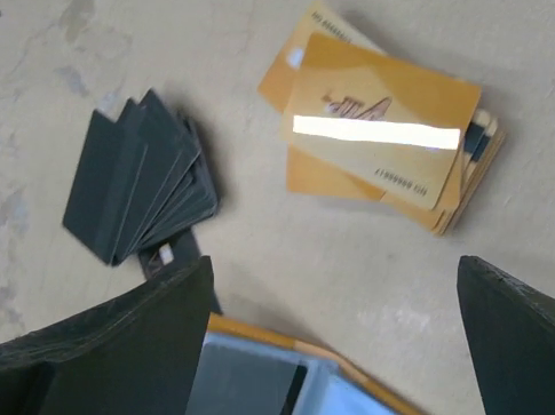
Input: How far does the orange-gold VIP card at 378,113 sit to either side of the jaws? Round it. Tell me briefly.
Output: Approximately 2 cm right.
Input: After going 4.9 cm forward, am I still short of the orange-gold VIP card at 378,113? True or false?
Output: True
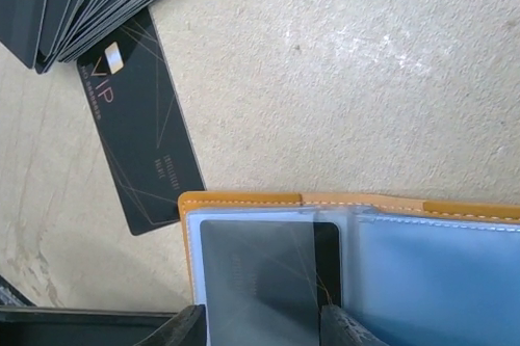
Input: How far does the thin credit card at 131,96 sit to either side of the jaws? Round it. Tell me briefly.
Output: Approximately 6 cm left.
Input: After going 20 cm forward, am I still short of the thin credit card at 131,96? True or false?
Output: False
